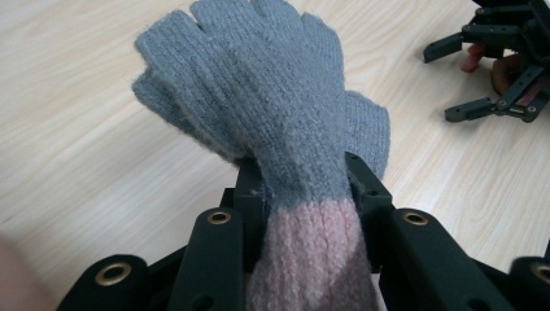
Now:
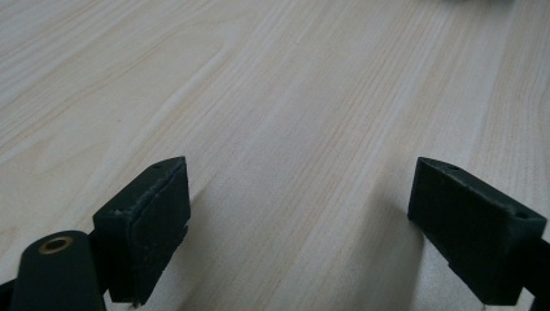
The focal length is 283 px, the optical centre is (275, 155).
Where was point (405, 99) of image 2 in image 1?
[411, 174]
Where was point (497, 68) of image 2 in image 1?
[455, 167]
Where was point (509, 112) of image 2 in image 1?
[454, 191]
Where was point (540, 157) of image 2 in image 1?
[459, 214]
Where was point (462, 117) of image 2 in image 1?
[433, 189]
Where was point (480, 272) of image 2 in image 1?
on the gripper
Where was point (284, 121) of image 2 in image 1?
hidden
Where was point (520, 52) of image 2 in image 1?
[468, 161]
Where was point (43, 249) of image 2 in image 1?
on the gripper
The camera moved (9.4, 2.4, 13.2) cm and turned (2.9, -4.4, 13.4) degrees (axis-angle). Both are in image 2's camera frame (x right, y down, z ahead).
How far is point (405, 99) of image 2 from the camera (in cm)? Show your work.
Match in image 1: (411, 174)
Lens distortion: small
Corrected for the turn = (411, 174) rotated by (-2.9, 4.4, -13.4) degrees = (441, 153)
Parallax in y = 153 − 99 = 54 px
Pixels from centre = 153 − 155 = -2 px
Depth = (focal length × move down − pixels from centre × move ahead) ÷ parallax = (283 × 2.4 − (-2) × 13.2) ÷ 54 = (679.2 − (-26.4)) ÷ 54 = 705.6 ÷ 54 = 13.1 cm
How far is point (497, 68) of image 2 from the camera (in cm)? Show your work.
Match in image 1: (455, 167)
Lens distortion: small
Corrected for the turn = (455, 167) rotated by (-2.9, 4.4, -13.4) degrees = (486, 135)
Parallax in y = 135 − 68 = 67 px
Pixels from centre = 135 − 155 = -20 px
Depth = (focal length × move down − pixels from centre × move ahead) ÷ parallax = (283 × 2.4 − (-20) × 13.2) ÷ 67 = (679.2 − (-264)) ÷ 67 = 943.2 ÷ 67 = 14.1 cm
